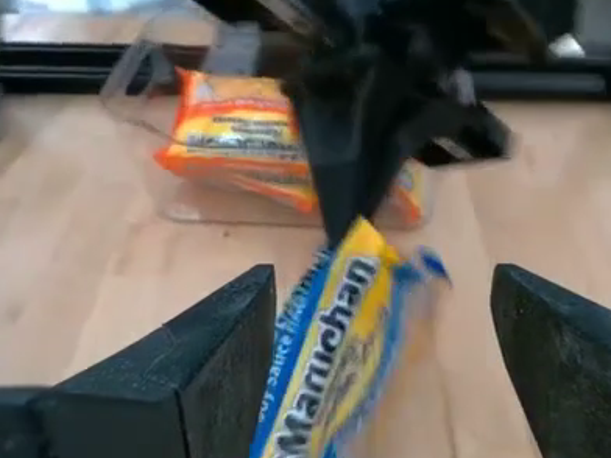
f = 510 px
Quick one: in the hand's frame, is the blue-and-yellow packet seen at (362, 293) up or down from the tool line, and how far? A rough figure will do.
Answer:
Down by 5 cm
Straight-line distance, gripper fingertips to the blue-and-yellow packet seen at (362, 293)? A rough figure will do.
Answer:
About 9 cm
